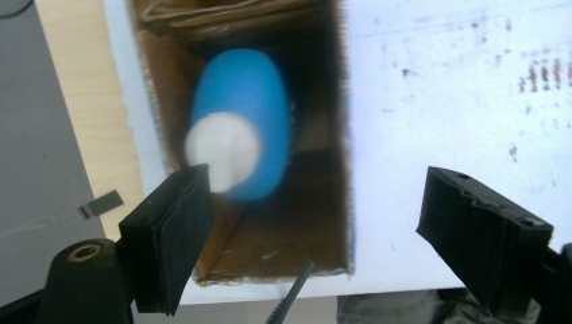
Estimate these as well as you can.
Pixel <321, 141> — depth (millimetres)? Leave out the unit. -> 312
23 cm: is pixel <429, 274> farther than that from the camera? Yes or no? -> Yes
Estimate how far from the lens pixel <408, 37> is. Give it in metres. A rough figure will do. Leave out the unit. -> 0.29
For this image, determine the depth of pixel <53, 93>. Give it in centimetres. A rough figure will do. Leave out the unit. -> 92
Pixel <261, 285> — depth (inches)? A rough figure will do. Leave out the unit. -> 14
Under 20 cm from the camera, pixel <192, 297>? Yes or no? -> No
